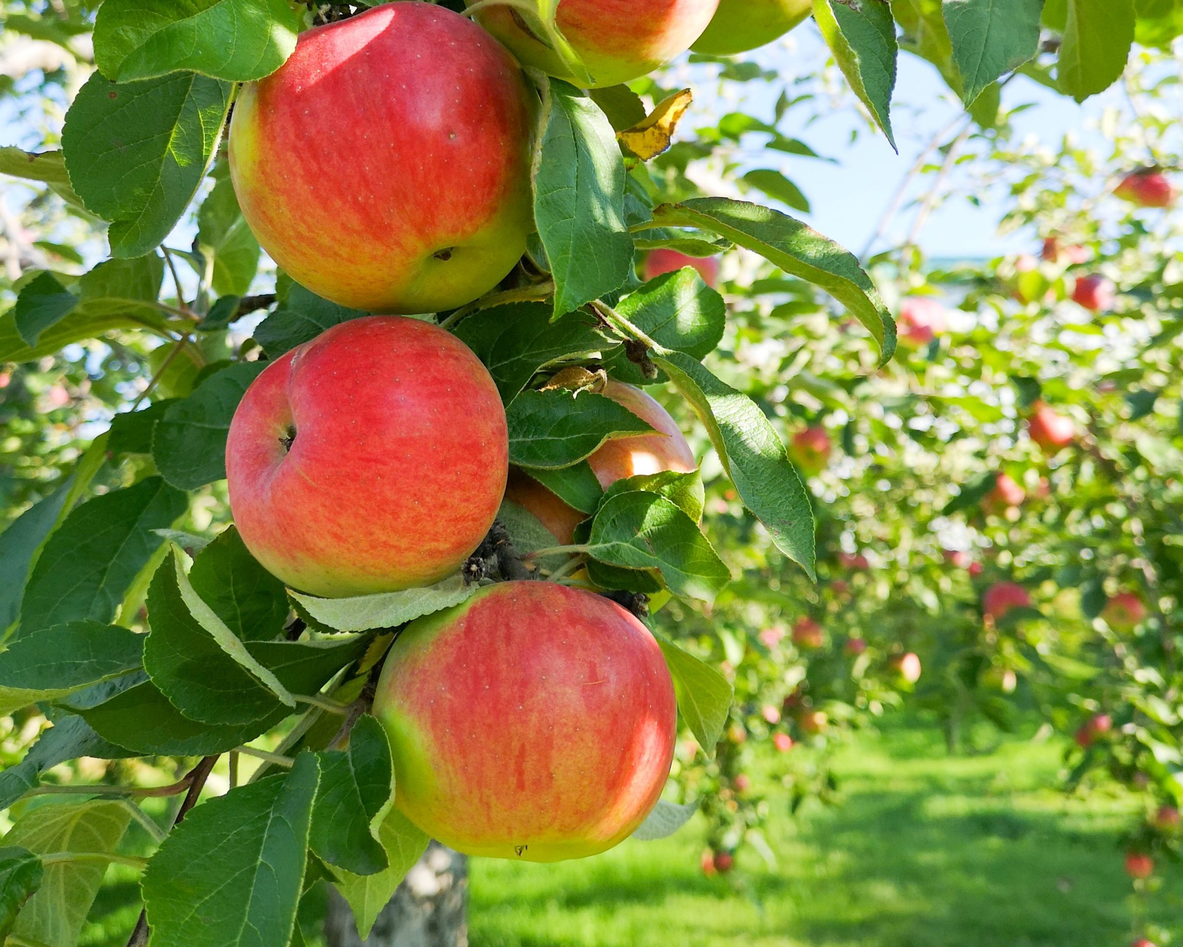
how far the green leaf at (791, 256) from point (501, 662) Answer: A straight line from the green leaf at (791, 256) to point (501, 662) would be 5.1in long.
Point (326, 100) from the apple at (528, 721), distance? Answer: The apple at (528, 721) lies at a distance from point (326, 100) of about 6.5in.
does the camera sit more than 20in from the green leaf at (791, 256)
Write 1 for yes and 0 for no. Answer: 0
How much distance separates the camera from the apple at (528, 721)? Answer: The apple at (528, 721) appears at a camera distance of 15.7in.
